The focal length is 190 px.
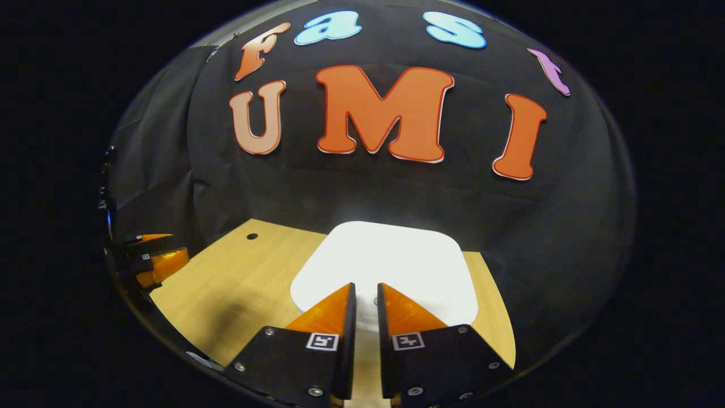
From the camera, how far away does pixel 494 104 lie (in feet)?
0.91

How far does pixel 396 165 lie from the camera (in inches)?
18.34

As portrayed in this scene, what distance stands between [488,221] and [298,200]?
673 millimetres

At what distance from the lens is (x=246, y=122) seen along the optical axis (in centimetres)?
47.2

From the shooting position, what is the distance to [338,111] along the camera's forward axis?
402 mm

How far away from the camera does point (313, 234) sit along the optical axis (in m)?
0.72

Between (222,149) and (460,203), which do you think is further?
(222,149)

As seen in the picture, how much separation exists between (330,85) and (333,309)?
509 millimetres

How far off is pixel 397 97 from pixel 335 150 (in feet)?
0.77

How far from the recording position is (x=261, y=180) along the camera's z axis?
62.7 cm

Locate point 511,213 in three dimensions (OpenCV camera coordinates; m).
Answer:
(0.477, 0.017, 0.439)

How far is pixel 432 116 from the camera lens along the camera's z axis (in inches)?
13.94

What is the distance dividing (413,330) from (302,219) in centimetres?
68.2

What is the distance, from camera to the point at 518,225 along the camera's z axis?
0.45 metres

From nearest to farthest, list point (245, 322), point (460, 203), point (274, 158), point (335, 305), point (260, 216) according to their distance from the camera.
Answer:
point (335, 305) < point (245, 322) < point (460, 203) < point (274, 158) < point (260, 216)

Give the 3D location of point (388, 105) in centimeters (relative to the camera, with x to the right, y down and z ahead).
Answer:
(5.8, -28.3, 36.4)

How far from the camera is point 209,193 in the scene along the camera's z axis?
591 millimetres

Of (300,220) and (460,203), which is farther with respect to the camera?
(300,220)

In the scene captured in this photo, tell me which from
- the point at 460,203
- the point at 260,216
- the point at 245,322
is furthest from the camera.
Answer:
the point at 260,216

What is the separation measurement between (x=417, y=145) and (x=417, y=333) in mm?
441

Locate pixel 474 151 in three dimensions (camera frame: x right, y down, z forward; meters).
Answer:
(0.282, -0.169, 0.378)

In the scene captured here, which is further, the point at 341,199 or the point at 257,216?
the point at 257,216

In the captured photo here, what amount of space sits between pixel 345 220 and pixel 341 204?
7.2cm
